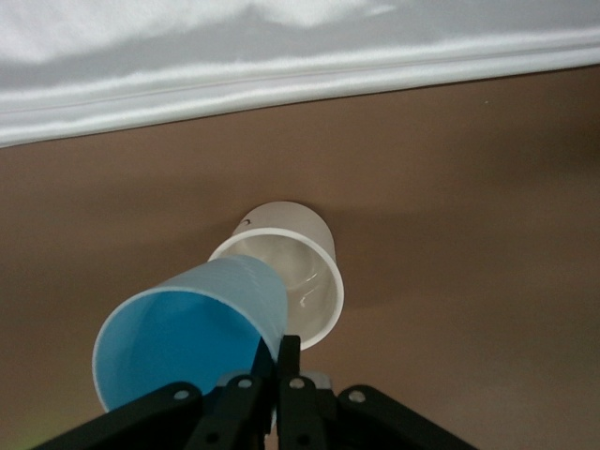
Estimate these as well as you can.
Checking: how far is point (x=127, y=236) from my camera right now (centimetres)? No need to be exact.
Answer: Approx. 32 cm
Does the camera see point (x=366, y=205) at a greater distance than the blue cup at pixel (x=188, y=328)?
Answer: Yes
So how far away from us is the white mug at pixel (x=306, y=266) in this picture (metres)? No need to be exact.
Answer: Approx. 0.31 m
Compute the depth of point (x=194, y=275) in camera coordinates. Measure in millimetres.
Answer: Approx. 155 mm
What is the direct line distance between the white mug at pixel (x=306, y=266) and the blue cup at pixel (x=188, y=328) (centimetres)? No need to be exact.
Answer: Approx. 13 cm
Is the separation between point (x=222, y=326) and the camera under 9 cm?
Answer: No
